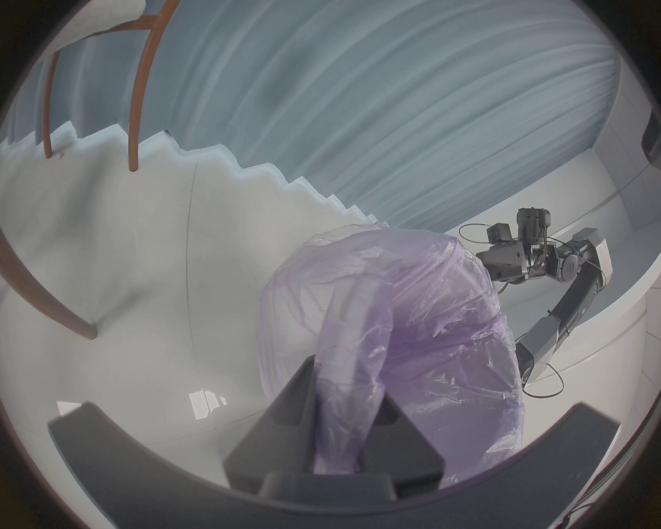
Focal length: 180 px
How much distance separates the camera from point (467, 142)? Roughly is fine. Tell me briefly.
It's roughly 65 cm from the lens.
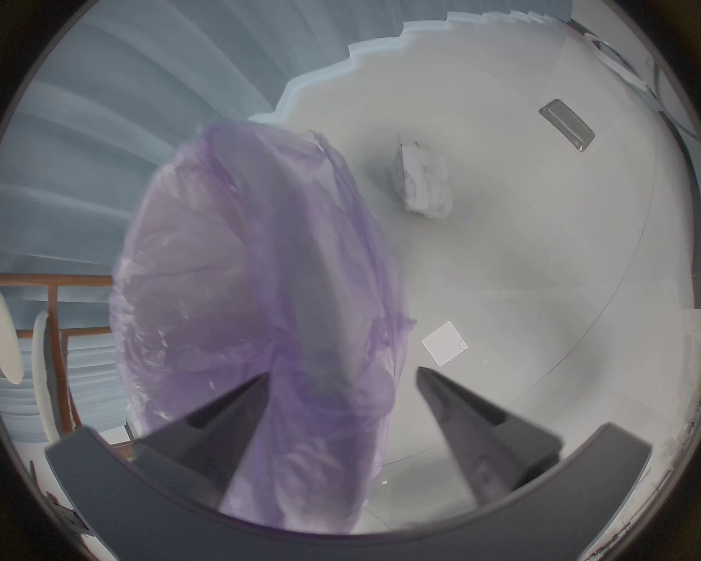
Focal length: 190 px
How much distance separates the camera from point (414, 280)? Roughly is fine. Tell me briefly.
It's roughly 25 cm from the lens.
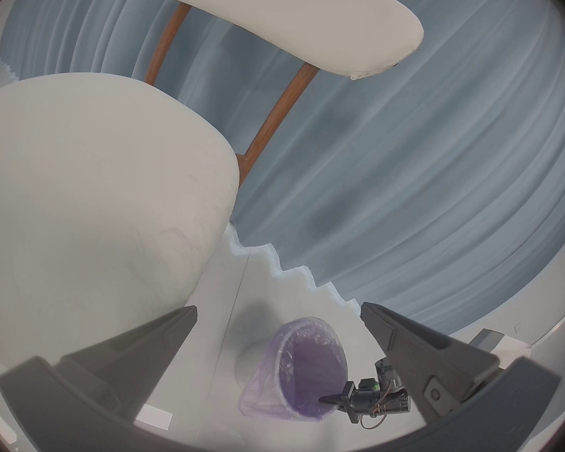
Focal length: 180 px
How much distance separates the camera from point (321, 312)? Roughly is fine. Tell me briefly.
It's roughly 75 cm from the lens.
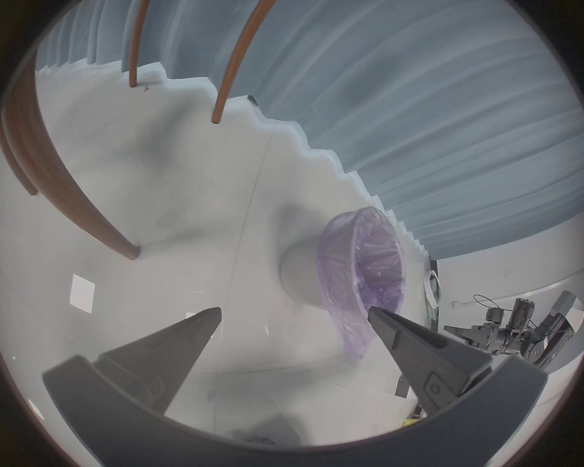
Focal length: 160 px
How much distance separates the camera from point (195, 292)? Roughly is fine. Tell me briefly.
It's roughly 27 cm from the lens.
